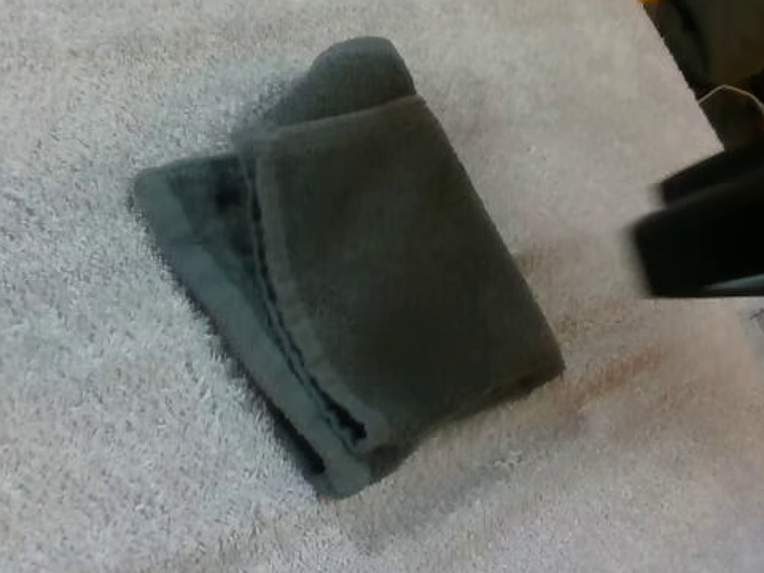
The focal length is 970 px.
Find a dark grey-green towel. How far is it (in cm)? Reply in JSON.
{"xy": [339, 249], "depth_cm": 38.3}
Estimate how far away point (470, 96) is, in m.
0.486
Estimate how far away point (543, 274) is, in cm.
47.0
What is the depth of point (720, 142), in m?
0.648
